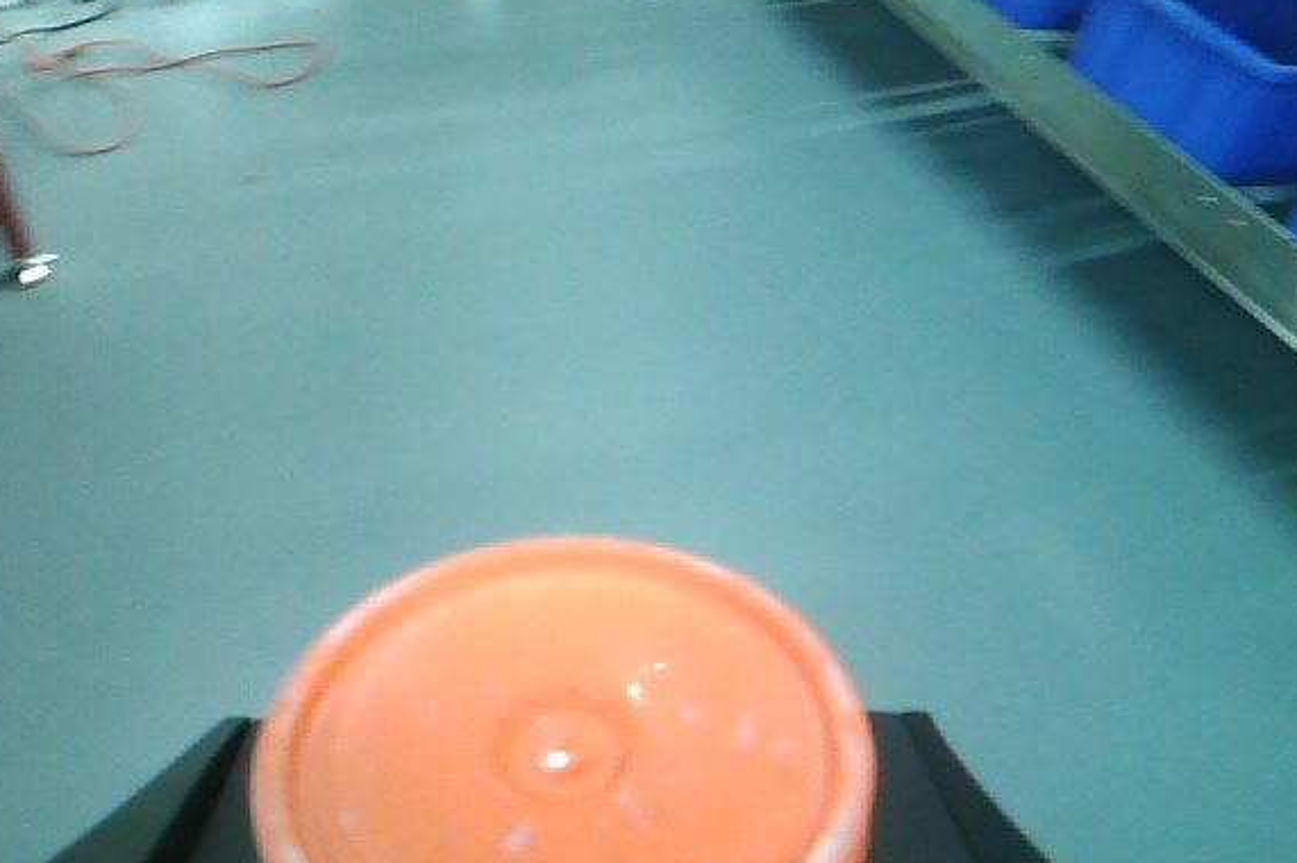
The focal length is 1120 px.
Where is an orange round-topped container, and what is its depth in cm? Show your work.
Pixel: (566, 777)
Edge pixels: (253, 799), (871, 799)
Apparent span = 871 - 253 = 618 px
Physical span ≈ 5.3 cm
Depth = focal length * physical span / apparent span = 1120 * 5.3 / 618 = 9.6 cm
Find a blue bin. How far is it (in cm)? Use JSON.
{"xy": [1202, 53], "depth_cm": 148.0}
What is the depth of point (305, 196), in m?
1.944
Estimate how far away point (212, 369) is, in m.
1.655
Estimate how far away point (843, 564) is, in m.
1.480
